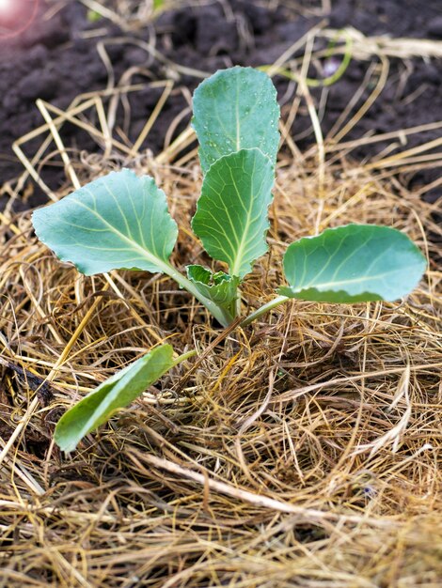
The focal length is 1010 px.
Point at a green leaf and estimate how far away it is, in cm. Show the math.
Position in the image: (354, 266)
Edge pixels: (284, 270), (425, 260)
Span in pixels = √((425 - 284)² + (270 - 260)²) = 141 px
Real span ≈ 6.5 cm
Distance = focal length · real span / span in pixels = 1010 · 6.5 / 141 = 46.6 cm
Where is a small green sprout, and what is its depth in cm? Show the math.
Position in the image: (225, 222)
Edge pixels: (36, 210), (417, 247)
Span in pixels = √((417 - 36)² + (247 - 210)²) = 383 px
Real span ≈ 19.4 cm
Distance = focal length · real span / span in pixels = 1010 · 19.4 / 383 = 51.2 cm
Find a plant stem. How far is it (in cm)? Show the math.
Position in the image: (197, 295)
Edge pixels: (158, 264), (229, 323)
Span in pixels = √((229 - 158)² + (323 - 264)²) = 92 px
Real span ≈ 4.8 cm
Distance = focal length · real span / span in pixels = 1010 · 4.8 / 92 = 52.7 cm
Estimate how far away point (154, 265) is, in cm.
51.9
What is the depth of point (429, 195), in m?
0.658
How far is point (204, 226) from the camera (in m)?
0.512
